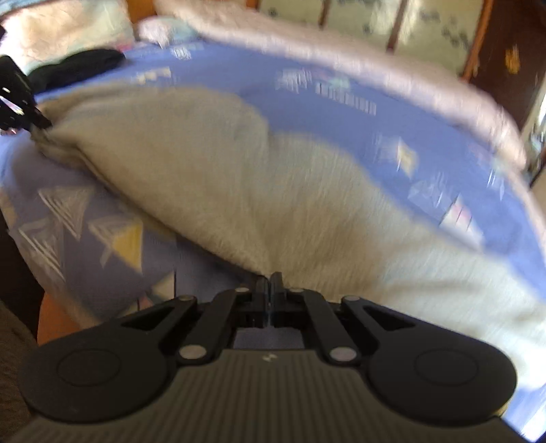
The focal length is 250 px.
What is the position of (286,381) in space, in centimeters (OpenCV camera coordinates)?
(0.4, 3.6, 4.6)

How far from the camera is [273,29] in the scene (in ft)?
3.733

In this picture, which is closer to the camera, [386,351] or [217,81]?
[386,351]

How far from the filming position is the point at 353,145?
0.451m

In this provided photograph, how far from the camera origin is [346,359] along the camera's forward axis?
0.052 metres

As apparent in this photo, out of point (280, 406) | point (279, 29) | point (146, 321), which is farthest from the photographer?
point (279, 29)

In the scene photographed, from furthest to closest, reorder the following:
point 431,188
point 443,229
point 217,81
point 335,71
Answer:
point 335,71, point 217,81, point 431,188, point 443,229

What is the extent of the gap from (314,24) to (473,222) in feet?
7.643

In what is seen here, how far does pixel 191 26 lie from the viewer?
939 mm

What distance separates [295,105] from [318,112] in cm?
5.7

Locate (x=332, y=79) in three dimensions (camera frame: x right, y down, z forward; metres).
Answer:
(0.228, -0.489, 0.788)

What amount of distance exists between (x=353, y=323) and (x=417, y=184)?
40.9 centimetres

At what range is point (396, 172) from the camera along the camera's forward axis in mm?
410

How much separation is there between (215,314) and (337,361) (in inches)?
1.61

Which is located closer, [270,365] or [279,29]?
[270,365]

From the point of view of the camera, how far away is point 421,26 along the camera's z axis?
138.1 centimetres

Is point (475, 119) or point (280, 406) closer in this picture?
point (280, 406)

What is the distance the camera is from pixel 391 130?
21.71 inches

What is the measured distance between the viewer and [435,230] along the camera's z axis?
315 mm

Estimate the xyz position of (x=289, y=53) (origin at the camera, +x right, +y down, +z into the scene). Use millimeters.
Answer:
(85, -667, 881)

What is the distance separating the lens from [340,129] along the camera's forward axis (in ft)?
1.614

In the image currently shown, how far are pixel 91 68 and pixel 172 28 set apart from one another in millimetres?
587

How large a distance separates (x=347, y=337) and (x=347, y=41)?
1.736 metres
